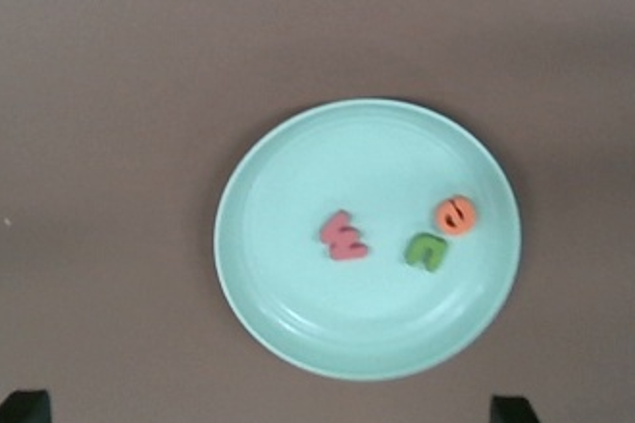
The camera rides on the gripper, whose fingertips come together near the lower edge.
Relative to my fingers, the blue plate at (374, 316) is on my right.
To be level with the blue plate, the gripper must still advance 347 millimeters.
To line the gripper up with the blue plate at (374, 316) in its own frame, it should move 48 millimeters right and 103 millimeters down.
